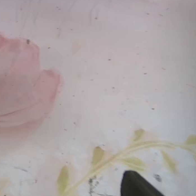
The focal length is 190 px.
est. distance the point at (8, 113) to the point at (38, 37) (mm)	97
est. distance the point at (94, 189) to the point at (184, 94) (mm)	166
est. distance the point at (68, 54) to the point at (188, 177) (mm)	186
